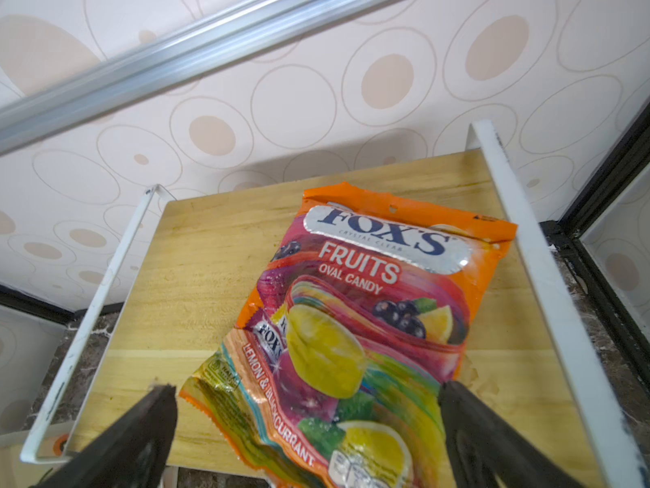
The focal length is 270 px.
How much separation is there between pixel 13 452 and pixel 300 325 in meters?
0.35

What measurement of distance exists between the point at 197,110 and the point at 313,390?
32.2 cm

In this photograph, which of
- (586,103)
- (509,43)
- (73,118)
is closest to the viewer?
(73,118)

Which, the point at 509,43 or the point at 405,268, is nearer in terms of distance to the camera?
the point at 405,268

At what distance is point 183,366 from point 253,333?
0.06 metres

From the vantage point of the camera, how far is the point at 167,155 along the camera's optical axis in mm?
364

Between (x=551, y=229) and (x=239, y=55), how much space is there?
1.932 ft

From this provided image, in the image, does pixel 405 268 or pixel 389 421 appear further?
pixel 405 268

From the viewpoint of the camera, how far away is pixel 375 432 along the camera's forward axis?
0.11m

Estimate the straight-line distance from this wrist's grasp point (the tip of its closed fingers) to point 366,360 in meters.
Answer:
0.04

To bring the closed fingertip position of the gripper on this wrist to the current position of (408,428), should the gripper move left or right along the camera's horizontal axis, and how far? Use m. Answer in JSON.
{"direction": "right", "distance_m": 0.041}

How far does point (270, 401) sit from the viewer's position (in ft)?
0.45

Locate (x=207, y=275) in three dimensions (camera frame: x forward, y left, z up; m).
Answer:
(0.213, 0.095, -0.023)

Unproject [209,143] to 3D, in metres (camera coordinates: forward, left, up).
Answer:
(0.355, 0.156, 0.126)

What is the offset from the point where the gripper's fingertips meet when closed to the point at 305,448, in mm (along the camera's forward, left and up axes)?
(28, 2, -36)

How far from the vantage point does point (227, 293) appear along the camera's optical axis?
20.0 cm

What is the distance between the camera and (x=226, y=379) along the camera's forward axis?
0.15 meters

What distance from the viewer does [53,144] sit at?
0.33 m

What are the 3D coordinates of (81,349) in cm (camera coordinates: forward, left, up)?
(17.5, 16.6, -6.7)

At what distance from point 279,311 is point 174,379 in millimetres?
89

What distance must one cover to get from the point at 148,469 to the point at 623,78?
528 millimetres

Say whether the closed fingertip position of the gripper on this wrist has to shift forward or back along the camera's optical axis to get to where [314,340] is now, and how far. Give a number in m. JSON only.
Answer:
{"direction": "forward", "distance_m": 0.040}

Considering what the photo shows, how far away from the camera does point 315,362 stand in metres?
0.13

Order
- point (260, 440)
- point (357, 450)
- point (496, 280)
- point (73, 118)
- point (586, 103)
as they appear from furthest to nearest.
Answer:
1. point (586, 103)
2. point (73, 118)
3. point (496, 280)
4. point (260, 440)
5. point (357, 450)

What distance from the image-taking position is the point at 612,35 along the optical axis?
0.30m

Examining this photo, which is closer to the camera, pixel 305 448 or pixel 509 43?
pixel 305 448

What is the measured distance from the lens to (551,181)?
0.46 metres
